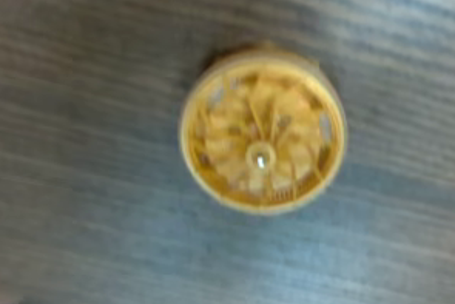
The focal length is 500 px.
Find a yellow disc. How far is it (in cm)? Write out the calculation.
Location: (264, 116)
Edge pixels: (236, 53), (289, 211)
Size in the image = √((289 − 236)² + (211 − 53)²) = 167 px
Actual size ≈ 5.3 cm
Depth = focal length × actual size / size in the image = 500 × 5.3 / 167 = 15.9 cm
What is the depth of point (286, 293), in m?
0.204
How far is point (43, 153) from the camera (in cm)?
18.3
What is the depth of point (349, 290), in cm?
20.3
